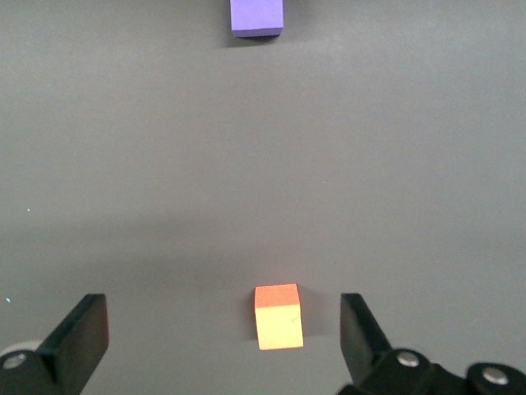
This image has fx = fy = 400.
Input: Estimate the distance between the camera and the orange block seen at x=278, y=318. No need to be exact.
Output: 53 cm
Input: the orange block seen at x=278, y=318, width
No need to be exact.
Output: 6 cm
Input: how far is it the purple block seen at x=254, y=4 to the orange block seen at x=278, y=318
No need to be exact.
Output: 40 cm
Input: How far off is the purple block seen at x=254, y=4 from whoever took this picture? No need to be exact.
Output: 47 cm
